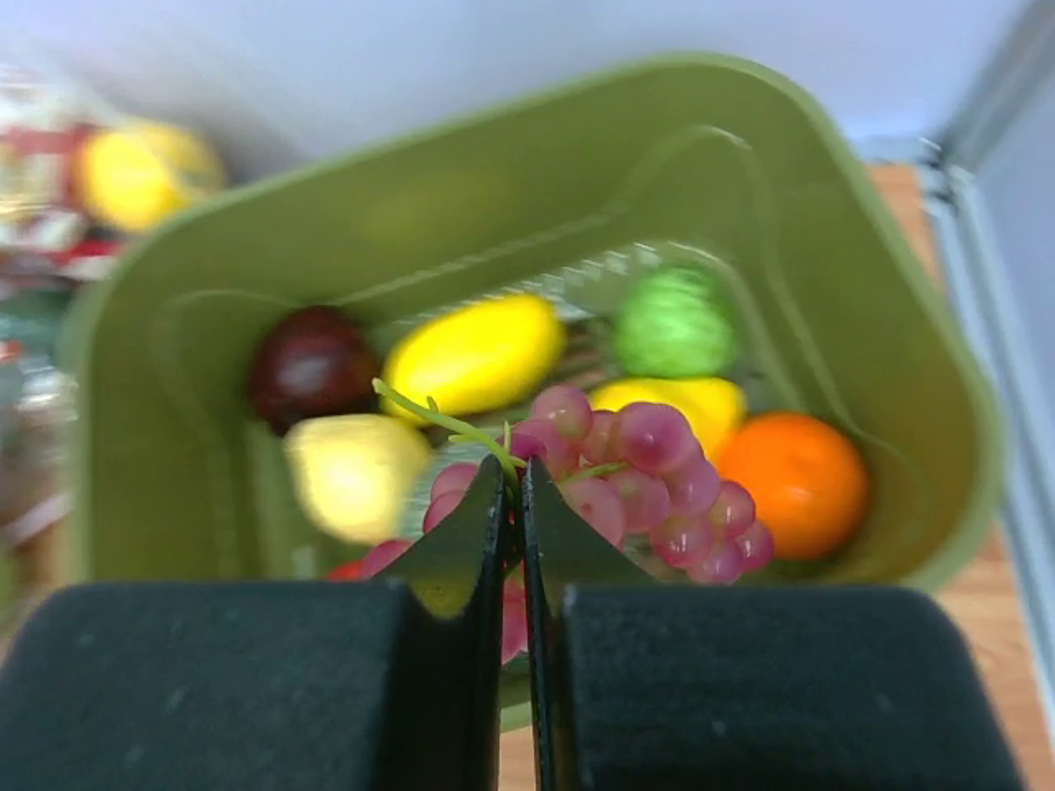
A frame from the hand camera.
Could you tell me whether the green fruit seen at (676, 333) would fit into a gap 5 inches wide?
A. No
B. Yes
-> B.
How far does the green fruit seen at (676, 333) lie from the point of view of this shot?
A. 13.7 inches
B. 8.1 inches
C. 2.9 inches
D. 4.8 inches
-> A.
